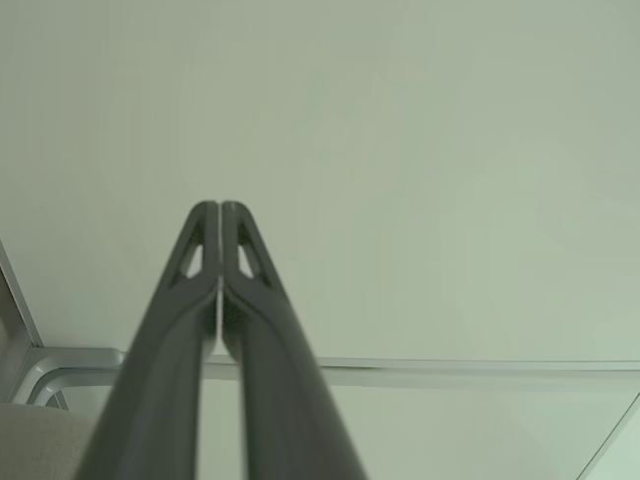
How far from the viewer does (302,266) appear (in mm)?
770

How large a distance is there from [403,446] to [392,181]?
2.146 feet

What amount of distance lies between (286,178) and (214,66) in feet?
0.611

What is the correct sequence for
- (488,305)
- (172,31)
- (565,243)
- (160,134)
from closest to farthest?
(172,31) → (160,134) → (565,243) → (488,305)

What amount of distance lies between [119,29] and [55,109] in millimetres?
144

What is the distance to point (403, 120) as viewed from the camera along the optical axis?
615 millimetres

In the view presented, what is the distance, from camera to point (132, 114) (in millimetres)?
573

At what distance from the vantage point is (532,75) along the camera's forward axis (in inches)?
23.15

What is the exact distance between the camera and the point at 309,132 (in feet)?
2.022

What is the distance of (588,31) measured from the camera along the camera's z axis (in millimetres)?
562

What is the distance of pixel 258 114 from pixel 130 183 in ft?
0.694

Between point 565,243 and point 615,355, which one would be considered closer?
point 565,243

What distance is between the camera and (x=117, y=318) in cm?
82.0

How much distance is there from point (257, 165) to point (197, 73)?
15.0cm

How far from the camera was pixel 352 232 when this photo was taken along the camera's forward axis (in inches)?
28.71

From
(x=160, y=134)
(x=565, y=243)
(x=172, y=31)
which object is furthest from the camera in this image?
(x=565, y=243)

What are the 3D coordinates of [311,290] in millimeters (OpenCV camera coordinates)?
(-15, 80, 806)

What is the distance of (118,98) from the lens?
0.557m

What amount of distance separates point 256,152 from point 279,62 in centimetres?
12.7

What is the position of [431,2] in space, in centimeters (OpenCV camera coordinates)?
(12.0, -25.5, 52.4)

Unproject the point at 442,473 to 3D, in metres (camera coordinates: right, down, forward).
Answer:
(0.255, 0.500, 1.161)

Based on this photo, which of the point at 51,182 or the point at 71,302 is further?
the point at 71,302

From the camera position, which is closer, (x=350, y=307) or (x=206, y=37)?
(x=206, y=37)
